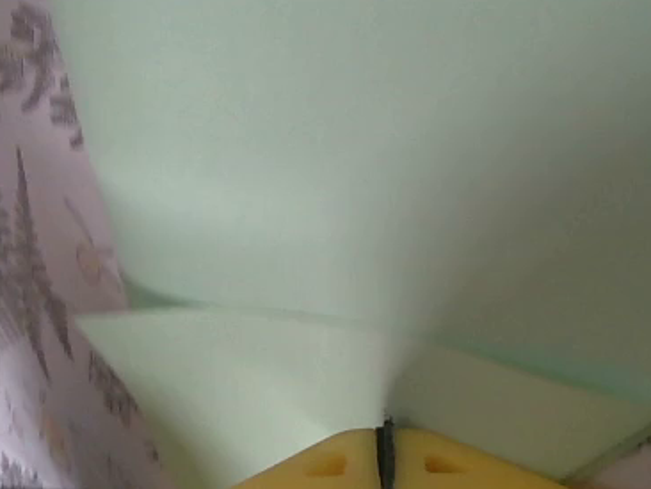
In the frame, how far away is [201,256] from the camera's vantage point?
115mm

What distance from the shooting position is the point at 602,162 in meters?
0.063

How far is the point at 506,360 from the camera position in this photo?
3.05 inches

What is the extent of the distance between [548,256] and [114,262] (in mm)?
92

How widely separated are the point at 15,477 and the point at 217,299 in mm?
151

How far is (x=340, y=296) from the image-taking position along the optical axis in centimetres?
9.4

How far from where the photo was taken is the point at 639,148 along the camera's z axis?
60mm

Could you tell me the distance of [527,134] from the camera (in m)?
0.067

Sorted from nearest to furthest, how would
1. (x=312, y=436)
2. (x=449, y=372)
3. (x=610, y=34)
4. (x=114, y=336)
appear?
(x=610, y=34) < (x=449, y=372) < (x=312, y=436) < (x=114, y=336)

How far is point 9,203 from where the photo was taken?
0.540 feet

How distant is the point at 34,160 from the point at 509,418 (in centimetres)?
11.3

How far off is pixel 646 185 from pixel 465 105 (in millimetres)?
20

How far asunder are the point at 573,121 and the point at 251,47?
0.150 ft

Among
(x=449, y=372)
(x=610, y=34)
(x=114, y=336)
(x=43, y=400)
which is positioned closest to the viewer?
(x=610, y=34)

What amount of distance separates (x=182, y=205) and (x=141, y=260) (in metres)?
0.020

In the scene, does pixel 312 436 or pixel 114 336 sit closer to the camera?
pixel 312 436

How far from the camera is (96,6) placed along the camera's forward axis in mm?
114

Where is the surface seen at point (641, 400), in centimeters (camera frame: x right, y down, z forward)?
(3.1, 1.6, 6.8)

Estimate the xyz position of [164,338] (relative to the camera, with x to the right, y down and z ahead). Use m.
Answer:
(-0.028, 0.017, 0.127)

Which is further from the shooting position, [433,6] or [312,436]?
[312,436]

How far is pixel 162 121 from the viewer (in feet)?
0.365

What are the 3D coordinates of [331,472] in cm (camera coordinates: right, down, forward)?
(0.1, 2.6, 8.2)

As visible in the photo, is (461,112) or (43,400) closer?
(461,112)
